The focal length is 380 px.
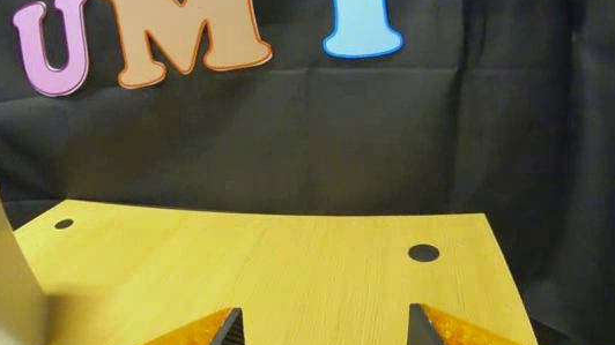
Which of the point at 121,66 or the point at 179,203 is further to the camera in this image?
the point at 179,203

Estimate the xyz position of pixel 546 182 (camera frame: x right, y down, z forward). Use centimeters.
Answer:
(68.8, 2.9, 94.4)

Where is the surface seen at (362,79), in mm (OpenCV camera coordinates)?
(123, -239, 823)

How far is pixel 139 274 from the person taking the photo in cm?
60.9

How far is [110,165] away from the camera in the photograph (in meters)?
0.904

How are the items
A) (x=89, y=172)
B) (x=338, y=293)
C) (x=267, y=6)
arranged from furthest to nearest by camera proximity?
(x=89, y=172)
(x=267, y=6)
(x=338, y=293)

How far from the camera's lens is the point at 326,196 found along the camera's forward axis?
0.933 meters

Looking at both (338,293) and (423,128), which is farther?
(423,128)

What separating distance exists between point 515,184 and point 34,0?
1423mm

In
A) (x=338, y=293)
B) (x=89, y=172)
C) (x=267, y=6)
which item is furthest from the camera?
(x=89, y=172)

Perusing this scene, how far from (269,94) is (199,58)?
0.617 ft

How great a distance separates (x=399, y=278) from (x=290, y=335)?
21.2 cm

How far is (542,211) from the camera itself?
980 mm

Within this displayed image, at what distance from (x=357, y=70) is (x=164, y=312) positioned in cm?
66.9

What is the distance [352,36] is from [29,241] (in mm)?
920

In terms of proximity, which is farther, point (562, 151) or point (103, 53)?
point (562, 151)

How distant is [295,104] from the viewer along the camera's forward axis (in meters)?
0.845

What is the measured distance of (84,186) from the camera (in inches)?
36.13

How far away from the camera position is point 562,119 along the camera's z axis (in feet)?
2.869

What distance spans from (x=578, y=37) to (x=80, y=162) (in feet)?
4.540

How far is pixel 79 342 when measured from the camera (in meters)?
0.422

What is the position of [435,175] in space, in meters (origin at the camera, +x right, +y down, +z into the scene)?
(0.320, 0.007, 0.915)

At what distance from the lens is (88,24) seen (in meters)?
0.757
